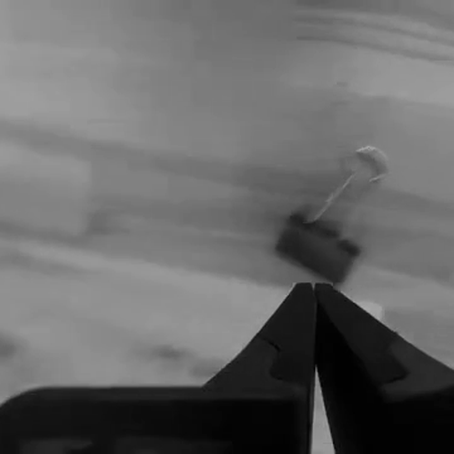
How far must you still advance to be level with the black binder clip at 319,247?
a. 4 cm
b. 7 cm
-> b
